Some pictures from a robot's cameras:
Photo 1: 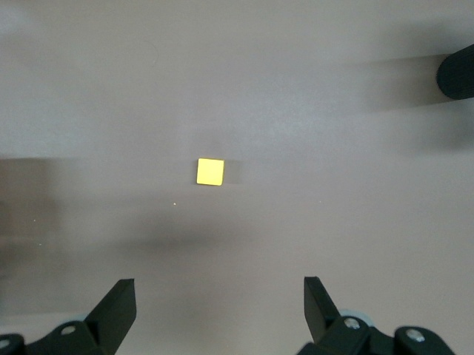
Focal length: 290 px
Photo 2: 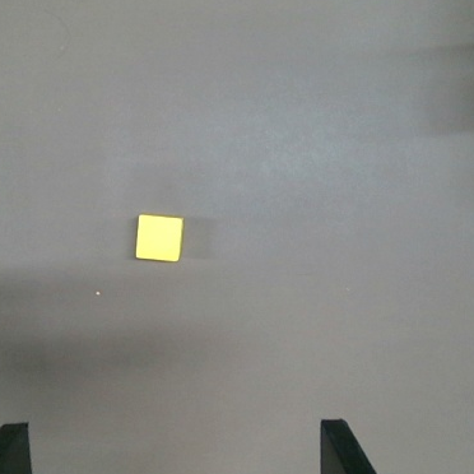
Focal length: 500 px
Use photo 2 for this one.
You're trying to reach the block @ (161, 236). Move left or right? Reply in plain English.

left

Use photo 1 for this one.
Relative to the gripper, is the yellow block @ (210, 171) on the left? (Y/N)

Y

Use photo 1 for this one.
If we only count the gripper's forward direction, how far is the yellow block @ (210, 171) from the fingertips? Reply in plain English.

0.388 m from the fingertips.

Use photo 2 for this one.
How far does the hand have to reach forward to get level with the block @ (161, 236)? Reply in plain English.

That'd be 0.388 m.

